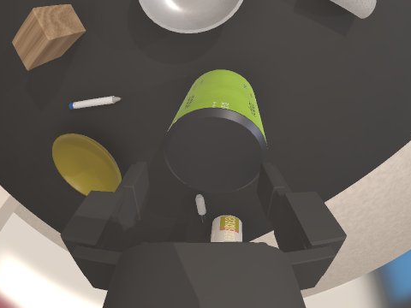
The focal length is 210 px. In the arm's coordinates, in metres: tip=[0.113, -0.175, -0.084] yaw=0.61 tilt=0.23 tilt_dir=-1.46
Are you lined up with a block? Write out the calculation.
Block: pixel (47, 34)
Where the gripper would land: (205, 164)
Offset right in the picture ≈ -0.159 m
Offset up in the picture ≈ 0.101 m
Picture right, in the arm's axes = (cos(yaw), sin(yaw)) = (cos(0.61), sin(0.61)) = (0.820, 0.573)
Picture up, in the arm's axes = (-sin(yaw), cos(yaw)) = (-0.573, 0.820)
Move = offset right · picture right + offset up · picture up = -0.159 · (0.820, 0.573) + 0.101 · (-0.573, 0.820) = (-0.188, -0.008) m
Goal = tip + move = (0.113, -0.175) + (-0.188, -0.008) = (-0.075, -0.183) m
Distance to move = √((-0.188)² + (-0.008)²) = 0.188 m
Lined up (within 0.02 m)? 0.188 ≥ 0.02, so no
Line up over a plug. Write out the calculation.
Plug: pixel (201, 207)
Where the gripper would land: (205, 164)
Offset right in the picture ≈ -0.016 m
Offset up in the picture ≈ -0.169 m
Picture right, in the arm's axes = (cos(yaw), sin(yaw)) = (cos(0.61), sin(0.61)) = (0.820, 0.573)
Picture up, in the arm's axes = (-sin(yaw), cos(yaw)) = (-0.573, 0.820)
Move = offset right · picture right + offset up · picture up = -0.016 · (0.820, 0.573) + (-0.169) · (-0.573, 0.820) = (0.084, -0.148) m
Goal = tip + move = (0.113, -0.175) + (0.084, -0.148) = (0.197, -0.323) m
Distance to move = √(0.084² + (-0.148)²) = 0.170 m
Lined up already (within 0.02 m)? 0.170 ≥ 0.02, so no
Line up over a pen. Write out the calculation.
Pen: pixel (94, 102)
Where the gripper would land: (205, 164)
Offset right in the picture ≈ -0.155 m
Offset up in the picture ≈ 0.003 m
Picture right, in the arm's axes = (cos(yaw), sin(yaw)) = (cos(0.61), sin(0.61)) = (0.820, 0.573)
Picture up, in the arm's axes = (-sin(yaw), cos(yaw)) = (-0.573, 0.820)
Move = offset right · picture right + offset up · picture up = -0.155 · (0.820, 0.573) + 0.003 · (-0.573, 0.820) = (-0.129, -0.086) m
Goal = tip + move = (0.113, -0.175) + (-0.129, -0.086) = (-0.016, -0.261) m
Distance to move = √((-0.129)² + (-0.086)²) = 0.155 m
Lined up already (within 0.02 m)? 0.155 ≥ 0.02, so no
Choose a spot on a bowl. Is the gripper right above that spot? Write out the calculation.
Bowl: pixel (86, 163)
Where the gripper would land: (205, 164)
Offset right in the picture ≈ -0.213 m
Offset up in the picture ≈ -0.109 m
Picture right, in the arm's axes = (cos(yaw), sin(yaw)) = (cos(0.61), sin(0.61)) = (0.820, 0.573)
Picture up, in the arm's axes = (-sin(yaw), cos(yaw)) = (-0.573, 0.820)
Move = offset right · picture right + offset up · picture up = -0.213 · (0.820, 0.573) + (-0.109) · (-0.573, 0.820) = (-0.112, -0.211) m
Goal = tip + move = (0.113, -0.175) + (-0.112, -0.211) = (0.001, -0.386) m
Distance to move = √((-0.112)² + (-0.211)²) = 0.239 m
Lined up (within 0.02 m)? 0.239 ≥ 0.02, so no
